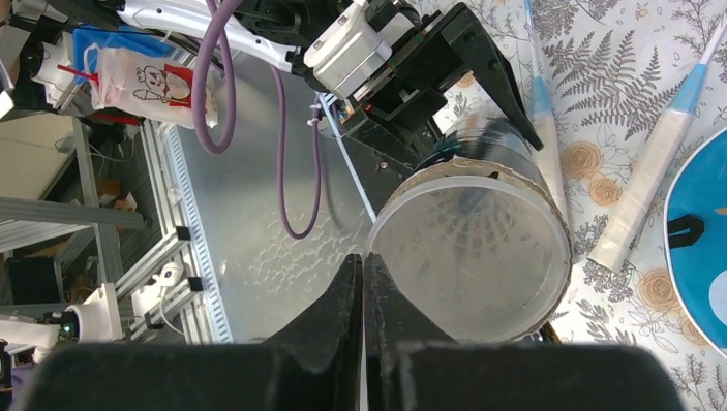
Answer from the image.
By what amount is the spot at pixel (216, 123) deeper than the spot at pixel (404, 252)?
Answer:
about 687 millimetres
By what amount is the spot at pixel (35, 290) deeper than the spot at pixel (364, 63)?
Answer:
about 2124 millimetres
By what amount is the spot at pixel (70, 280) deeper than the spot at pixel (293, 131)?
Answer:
about 1847 millimetres
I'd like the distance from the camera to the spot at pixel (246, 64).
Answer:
about 815 millimetres
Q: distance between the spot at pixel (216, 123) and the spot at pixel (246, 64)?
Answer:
about 124 millimetres
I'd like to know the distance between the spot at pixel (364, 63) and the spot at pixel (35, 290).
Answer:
about 2802 millimetres
